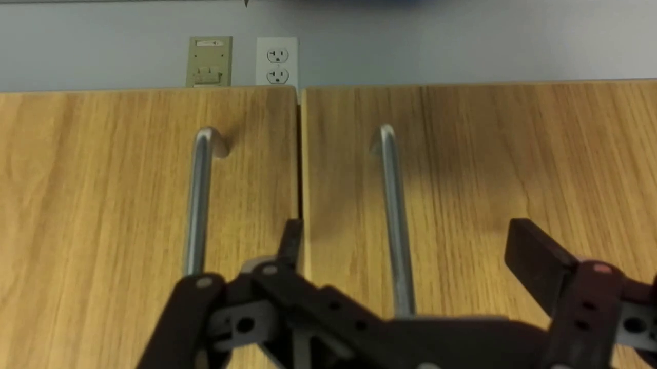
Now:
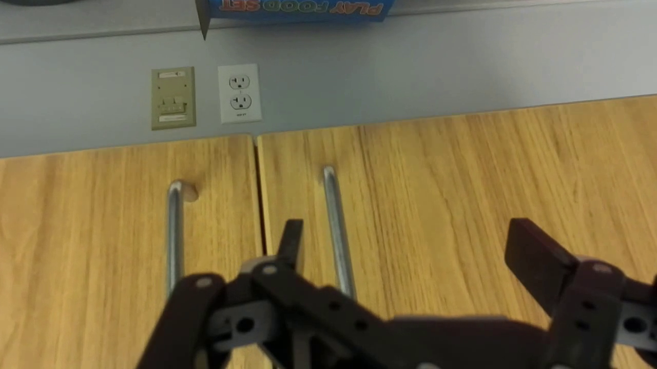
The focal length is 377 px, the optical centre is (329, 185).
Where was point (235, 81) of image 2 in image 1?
[273, 54]
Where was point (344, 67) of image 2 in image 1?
[389, 46]
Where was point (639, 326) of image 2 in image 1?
on the gripper
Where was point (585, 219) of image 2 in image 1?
out of view
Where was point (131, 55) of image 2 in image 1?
[170, 21]
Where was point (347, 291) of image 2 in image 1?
[399, 277]
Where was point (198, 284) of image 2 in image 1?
on the gripper
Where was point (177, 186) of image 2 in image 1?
[206, 135]
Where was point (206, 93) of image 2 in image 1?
[243, 64]
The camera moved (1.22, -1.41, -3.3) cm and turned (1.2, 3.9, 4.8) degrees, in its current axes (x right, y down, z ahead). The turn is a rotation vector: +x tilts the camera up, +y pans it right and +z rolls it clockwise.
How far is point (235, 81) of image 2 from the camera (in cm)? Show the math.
Match in image 1: (273, 54)
Lens distortion: small
Without the rotation = (273, 54) rotated by (-1.2, -3.9, -4.8) degrees = (236, 67)
Parallax in y = 67 − 81 = -14 px
Pixels from centre = 67 − 185 = -118 px
Depth = (focal length × move down − pixels from centre × move ahead) / parallax = (377 × (-1.41) − (-118) × (-3.3)) / (-14) = (-531.57 − 389.4) / (-14) = -920.97 / (-14) = 65.8 cm
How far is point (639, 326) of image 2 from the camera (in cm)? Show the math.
Match in image 1: it moves with the camera, so can't triangulate
Depth ≈ 11.2 cm
